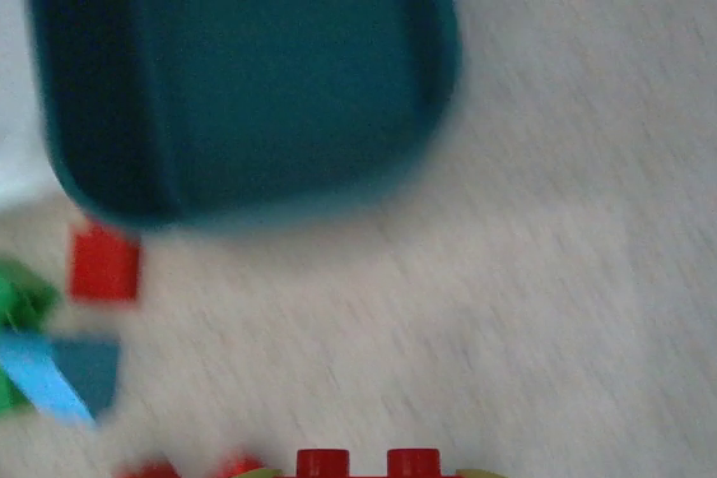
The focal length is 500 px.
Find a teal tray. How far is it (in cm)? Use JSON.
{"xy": [246, 102], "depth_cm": 25.1}
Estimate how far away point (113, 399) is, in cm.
25.8
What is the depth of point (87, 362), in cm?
23.5
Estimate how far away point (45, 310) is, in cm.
26.4
